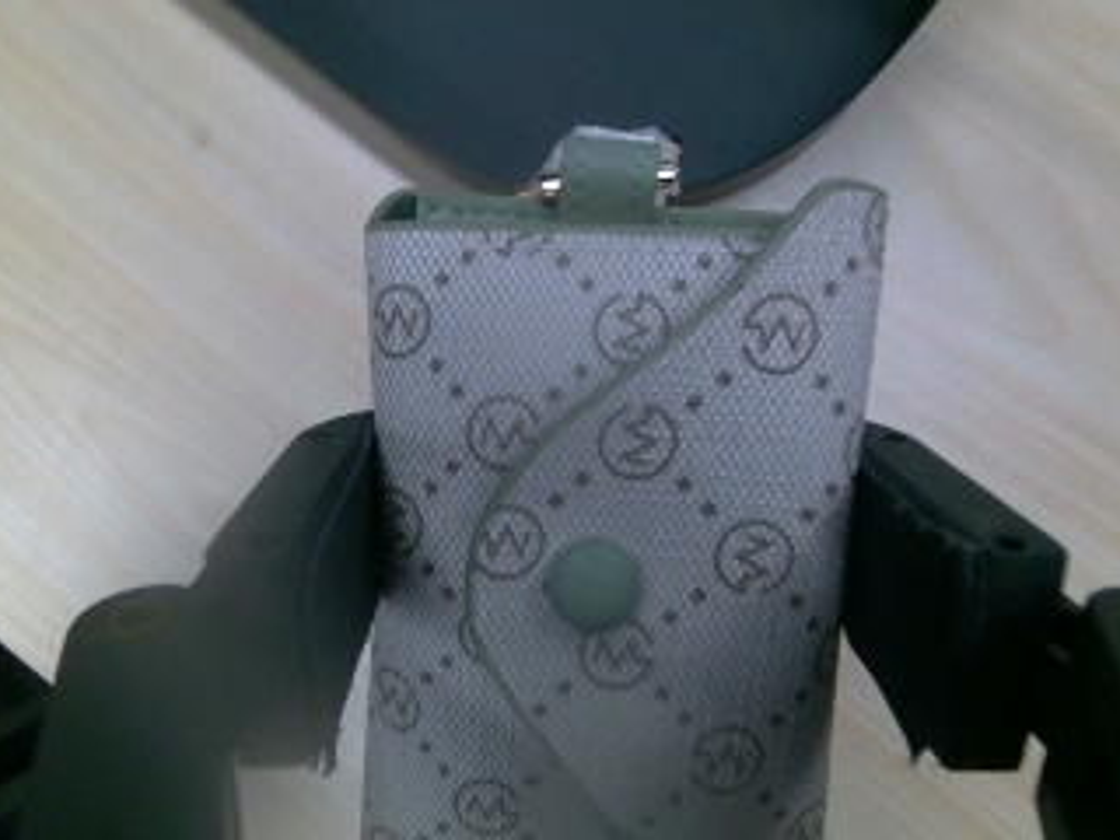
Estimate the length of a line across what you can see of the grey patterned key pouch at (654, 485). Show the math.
Physical size: about 4.9 cm
Edges: (385, 484), (847, 487)
Size in the image = sqrt((847 - 385)^2 + (487 - 484)^2) = 462 px
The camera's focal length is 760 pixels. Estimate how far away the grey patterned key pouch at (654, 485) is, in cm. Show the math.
Distance = focal length * physical size / size in the image = 760 * 4.9 / 462 = 8.1 cm
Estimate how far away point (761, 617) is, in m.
0.079
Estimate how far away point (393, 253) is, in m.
0.077
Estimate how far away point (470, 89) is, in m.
0.189
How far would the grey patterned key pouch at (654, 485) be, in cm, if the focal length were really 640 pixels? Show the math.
Distance = focal length * physical size / size in the image = 640 * 4.9 / 462 = 6.8 cm
